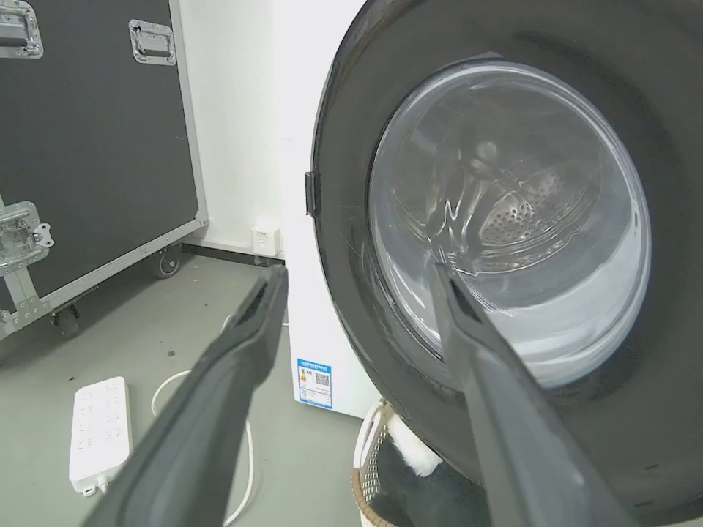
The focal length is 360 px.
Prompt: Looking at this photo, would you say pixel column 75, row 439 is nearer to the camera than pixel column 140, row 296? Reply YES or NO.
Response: YES

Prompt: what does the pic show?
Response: A wrist-camera view of a gripper facing a front-load washer with a dark-rimmed door, with a power strip on the floor and a black case off to the left.

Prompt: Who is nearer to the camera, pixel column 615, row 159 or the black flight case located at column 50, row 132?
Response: pixel column 615, row 159

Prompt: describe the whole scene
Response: A white front-loading washer with a large dark-rimmed round door fills the right side, and two dark gripper fingers reach in from the bottom. A basket with black and white contents sits below the door. On the left, a black wheeled case with metal latches stands on a grey-green floor, near a white power strip and a white cable.

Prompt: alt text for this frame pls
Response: Two dark gripper fingers in front of the round door of a white front-loading washing machine.

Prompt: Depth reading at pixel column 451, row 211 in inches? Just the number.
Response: 19.8

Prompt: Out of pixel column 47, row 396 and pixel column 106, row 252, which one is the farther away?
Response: pixel column 106, row 252

